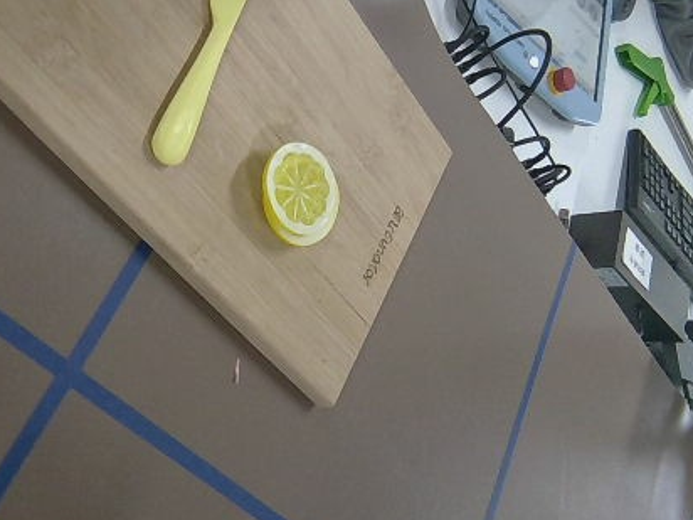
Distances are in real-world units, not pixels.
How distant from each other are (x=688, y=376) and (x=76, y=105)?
98.1 centimetres

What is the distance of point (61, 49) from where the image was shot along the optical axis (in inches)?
15.26

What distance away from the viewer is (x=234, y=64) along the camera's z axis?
0.471 meters

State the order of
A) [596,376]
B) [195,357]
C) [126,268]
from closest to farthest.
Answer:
[126,268]
[195,357]
[596,376]

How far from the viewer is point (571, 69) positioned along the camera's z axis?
3.098ft

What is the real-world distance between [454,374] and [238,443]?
0.229 meters

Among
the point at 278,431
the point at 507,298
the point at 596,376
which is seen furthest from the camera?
the point at 596,376

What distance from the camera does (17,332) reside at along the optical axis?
1.252 ft

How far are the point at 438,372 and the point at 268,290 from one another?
0.204 meters

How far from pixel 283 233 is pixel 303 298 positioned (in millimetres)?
53

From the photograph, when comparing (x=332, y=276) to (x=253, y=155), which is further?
(x=332, y=276)

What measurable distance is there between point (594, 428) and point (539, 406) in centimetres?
11.2

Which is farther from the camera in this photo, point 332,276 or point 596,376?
point 596,376

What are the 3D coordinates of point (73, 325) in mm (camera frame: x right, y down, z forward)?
(-143, 34, 404)

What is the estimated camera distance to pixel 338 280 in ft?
1.743

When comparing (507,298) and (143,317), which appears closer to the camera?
(143,317)

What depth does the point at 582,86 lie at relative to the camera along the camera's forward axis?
1013 millimetres

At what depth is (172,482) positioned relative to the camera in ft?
1.460

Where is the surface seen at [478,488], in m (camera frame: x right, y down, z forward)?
(0.108, 0.188, 0.663)

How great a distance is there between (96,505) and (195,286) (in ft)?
0.422

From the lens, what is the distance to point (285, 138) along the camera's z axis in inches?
19.67

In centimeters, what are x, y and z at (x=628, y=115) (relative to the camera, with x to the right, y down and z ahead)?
(41.7, -21.5, 117.6)

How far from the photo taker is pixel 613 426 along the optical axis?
2.788ft
